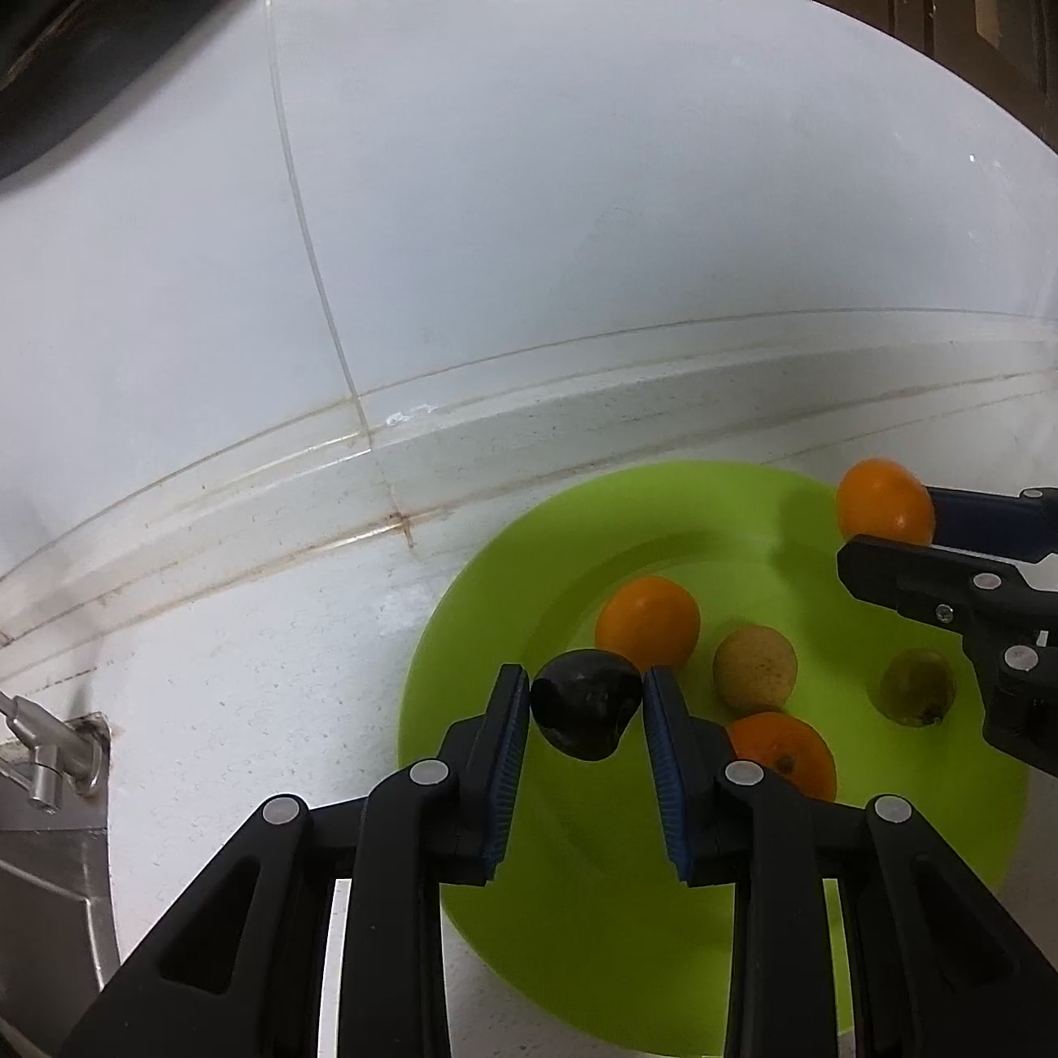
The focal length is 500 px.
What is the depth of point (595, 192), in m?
0.161
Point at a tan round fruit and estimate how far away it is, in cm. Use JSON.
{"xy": [755, 670], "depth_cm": 14.2}
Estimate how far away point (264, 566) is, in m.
0.210
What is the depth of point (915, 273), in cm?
23.7
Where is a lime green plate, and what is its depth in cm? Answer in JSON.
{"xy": [495, 587], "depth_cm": 17.6}
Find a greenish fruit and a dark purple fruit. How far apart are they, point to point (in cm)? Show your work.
Greenish fruit: pixel (918, 686), depth: about 13.1 cm
Dark purple fruit: pixel (586, 713), depth: about 11.3 cm
Difference in the image plane: about 10.7 cm
Depth difference = 13.1 - 11.3 = 1.8 cm
Total distance = sqrt(difference in the image plane^2 + depth difference^2) = sqrt(10.7^2 + 1.8^2) = 10.9 cm
